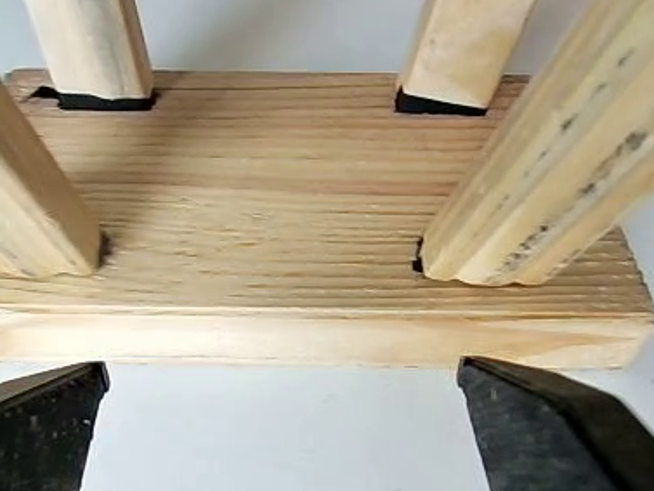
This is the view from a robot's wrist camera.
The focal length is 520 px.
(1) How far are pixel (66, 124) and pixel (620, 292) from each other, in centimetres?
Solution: 21.0 centimetres
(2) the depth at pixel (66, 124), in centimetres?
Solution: 21.6 centimetres
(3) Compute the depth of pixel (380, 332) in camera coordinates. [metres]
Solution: 0.166 metres
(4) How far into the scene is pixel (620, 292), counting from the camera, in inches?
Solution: 6.8 inches
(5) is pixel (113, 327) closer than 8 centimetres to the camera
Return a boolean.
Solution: false
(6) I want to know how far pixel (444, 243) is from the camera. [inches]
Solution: 6.5 inches
